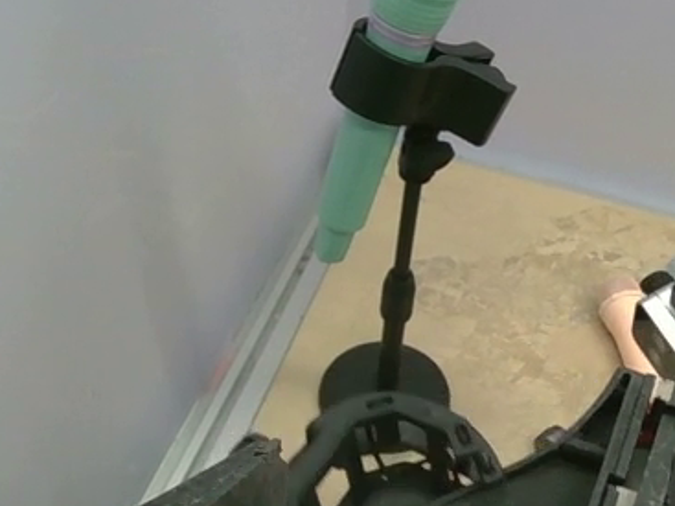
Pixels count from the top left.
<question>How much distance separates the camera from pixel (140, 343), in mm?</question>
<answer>about 603 mm</answer>
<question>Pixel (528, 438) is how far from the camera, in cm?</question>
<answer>about 64.8 cm</answer>
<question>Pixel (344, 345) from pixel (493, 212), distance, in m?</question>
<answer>about 0.253 m</answer>
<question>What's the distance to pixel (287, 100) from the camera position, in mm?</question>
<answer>about 783 mm</answer>
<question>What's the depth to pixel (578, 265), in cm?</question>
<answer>about 80.7 cm</answer>
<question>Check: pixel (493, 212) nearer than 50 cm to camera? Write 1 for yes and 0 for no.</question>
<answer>0</answer>
